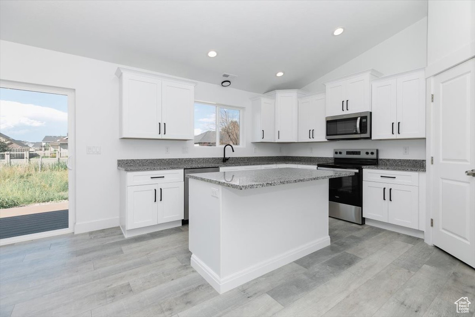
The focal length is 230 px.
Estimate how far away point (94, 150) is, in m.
3.23
